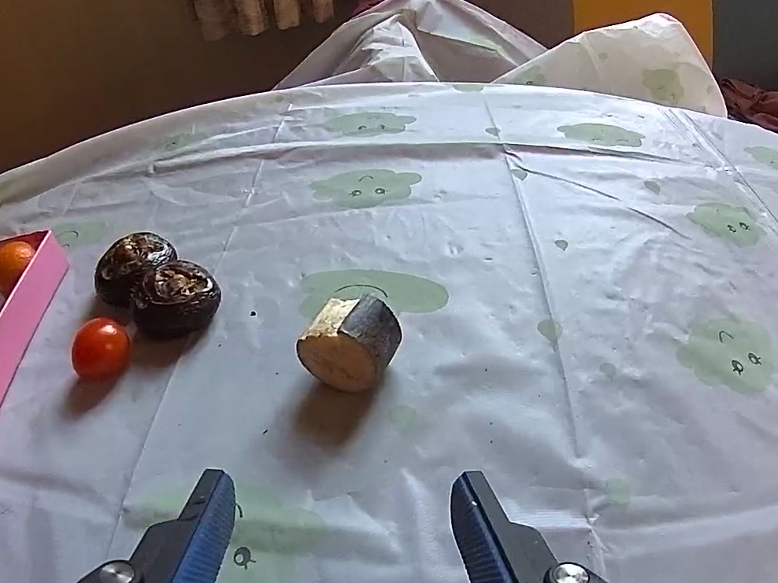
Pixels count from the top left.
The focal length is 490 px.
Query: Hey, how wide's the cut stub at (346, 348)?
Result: around 3 cm
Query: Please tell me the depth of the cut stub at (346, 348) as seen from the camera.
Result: around 17 cm
